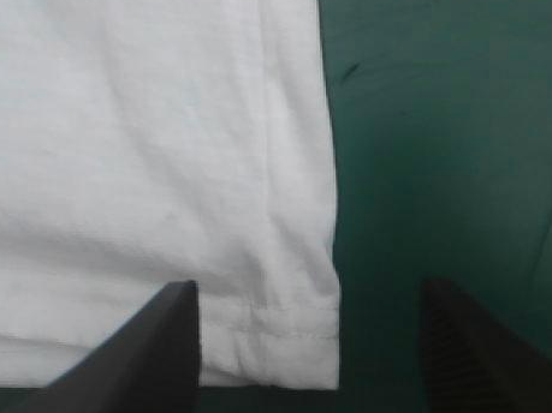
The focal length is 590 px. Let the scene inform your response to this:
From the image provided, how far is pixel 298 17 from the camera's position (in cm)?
15.0

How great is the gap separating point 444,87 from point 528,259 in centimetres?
4.8

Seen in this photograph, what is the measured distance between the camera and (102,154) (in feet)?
0.523

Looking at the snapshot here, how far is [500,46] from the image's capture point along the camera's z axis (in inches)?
5.70

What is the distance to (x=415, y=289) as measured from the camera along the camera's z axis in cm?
15.4

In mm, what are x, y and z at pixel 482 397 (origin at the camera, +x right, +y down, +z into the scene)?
(29, 27, 86)

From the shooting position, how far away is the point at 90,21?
0.512 feet

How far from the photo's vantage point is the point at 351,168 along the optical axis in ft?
0.506

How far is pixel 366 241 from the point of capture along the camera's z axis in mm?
155

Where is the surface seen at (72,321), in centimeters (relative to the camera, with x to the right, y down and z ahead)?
(-5.5, 3.1, 16.8)

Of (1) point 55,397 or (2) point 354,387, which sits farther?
(2) point 354,387

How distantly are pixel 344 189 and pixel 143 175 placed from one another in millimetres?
53

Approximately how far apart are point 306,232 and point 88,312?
0.211ft

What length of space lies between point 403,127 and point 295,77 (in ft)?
0.101

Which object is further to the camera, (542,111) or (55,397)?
(542,111)

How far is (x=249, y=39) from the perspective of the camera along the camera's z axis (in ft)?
0.498

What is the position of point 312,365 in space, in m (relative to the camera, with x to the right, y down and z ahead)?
(0.010, 0.042, 0.159)

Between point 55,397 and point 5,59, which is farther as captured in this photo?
point 5,59

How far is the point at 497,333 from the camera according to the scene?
9.5 centimetres

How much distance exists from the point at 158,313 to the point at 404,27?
0.094 m

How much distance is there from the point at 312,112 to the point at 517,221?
5.9 cm
